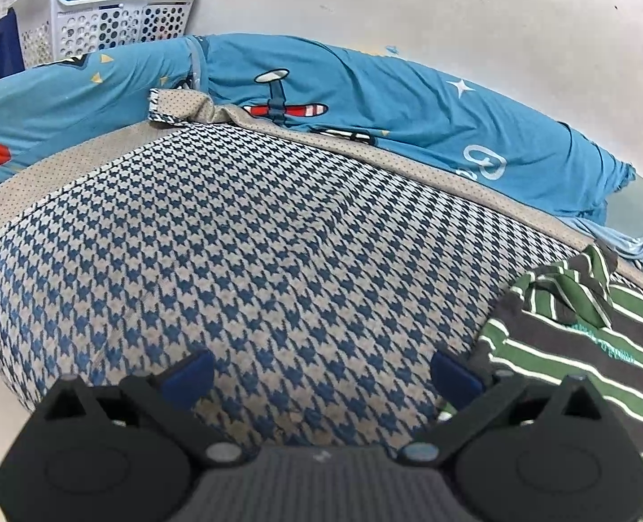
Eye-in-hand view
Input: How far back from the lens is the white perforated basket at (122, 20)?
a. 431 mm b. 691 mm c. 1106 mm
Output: a
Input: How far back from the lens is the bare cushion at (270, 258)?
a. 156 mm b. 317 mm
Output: b
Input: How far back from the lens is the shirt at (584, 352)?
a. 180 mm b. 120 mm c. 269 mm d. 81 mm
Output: c
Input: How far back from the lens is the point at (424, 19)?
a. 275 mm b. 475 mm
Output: b
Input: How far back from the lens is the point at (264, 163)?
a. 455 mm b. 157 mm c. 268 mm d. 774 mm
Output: a
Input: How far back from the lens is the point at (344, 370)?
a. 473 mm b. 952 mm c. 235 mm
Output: c
